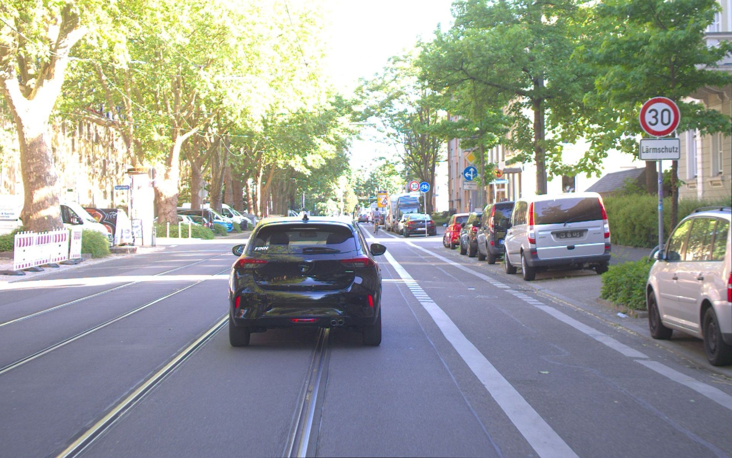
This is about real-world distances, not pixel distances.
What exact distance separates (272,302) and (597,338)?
16.5 feet

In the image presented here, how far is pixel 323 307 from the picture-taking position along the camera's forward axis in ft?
44.6

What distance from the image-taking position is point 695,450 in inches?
349

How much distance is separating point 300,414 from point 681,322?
7.08 metres

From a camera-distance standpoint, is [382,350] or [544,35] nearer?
[382,350]

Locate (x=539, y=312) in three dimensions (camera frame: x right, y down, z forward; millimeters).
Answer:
(2777, 1374, 20599)

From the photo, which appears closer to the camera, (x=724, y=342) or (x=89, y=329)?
(x=724, y=342)

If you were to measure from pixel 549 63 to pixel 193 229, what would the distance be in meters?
44.9

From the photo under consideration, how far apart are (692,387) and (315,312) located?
3914mm

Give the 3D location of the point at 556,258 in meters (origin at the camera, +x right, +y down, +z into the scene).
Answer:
(4.17, 0.73, 28.31)

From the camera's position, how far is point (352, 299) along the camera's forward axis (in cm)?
1380

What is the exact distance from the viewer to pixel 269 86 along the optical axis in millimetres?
76929

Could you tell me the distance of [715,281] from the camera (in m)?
14.0

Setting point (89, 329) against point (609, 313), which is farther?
point (609, 313)

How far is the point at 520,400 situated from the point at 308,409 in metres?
1.92

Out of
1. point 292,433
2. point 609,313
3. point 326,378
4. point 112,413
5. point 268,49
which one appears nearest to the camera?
point 292,433

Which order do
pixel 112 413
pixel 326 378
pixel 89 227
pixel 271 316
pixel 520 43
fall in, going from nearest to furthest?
pixel 112 413 < pixel 326 378 < pixel 271 316 < pixel 520 43 < pixel 89 227

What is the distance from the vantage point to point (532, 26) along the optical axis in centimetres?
3299

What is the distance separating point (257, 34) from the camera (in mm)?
73499

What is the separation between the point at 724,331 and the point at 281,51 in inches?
2453

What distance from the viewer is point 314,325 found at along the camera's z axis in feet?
44.5

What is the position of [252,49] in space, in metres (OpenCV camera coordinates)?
(-6.26, -9.80, 73.63)

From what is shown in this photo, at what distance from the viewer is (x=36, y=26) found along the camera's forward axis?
150 ft
